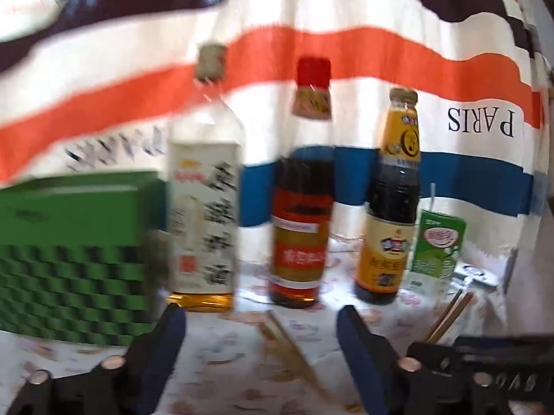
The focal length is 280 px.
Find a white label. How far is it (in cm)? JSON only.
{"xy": [203, 177], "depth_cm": 22.4}
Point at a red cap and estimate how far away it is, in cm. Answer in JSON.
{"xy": [314, 70], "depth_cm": 22.6}
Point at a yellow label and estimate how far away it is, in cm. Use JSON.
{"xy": [386, 245], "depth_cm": 27.2}
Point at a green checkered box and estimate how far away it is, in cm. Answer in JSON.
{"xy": [62, 249], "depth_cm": 16.5}
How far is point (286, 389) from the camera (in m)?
0.280
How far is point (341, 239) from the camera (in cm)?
31.2
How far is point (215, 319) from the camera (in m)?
0.255
